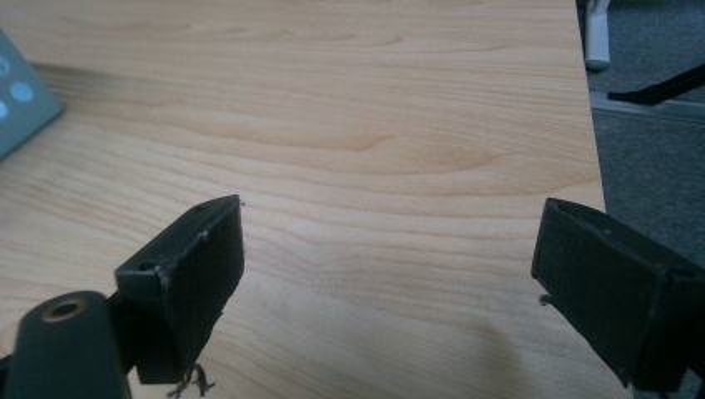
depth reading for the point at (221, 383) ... 11 centimeters
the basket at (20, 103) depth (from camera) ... 19 centimeters
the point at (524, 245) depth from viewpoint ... 13 centimeters
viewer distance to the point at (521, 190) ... 15 centimeters
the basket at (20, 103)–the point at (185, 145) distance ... 9 centimeters
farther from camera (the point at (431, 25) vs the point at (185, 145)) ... the point at (431, 25)
